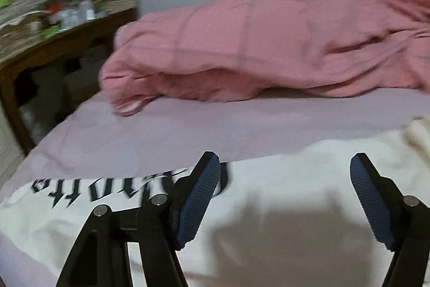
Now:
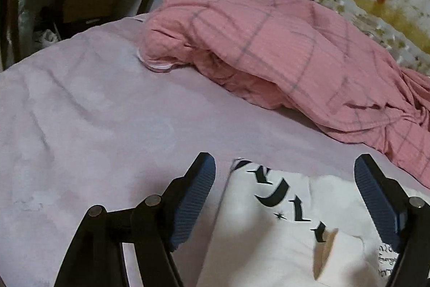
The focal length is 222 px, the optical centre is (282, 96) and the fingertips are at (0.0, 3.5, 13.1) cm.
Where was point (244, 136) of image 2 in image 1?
[213, 137]
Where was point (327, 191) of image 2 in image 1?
[321, 163]
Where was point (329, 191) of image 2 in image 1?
[326, 162]
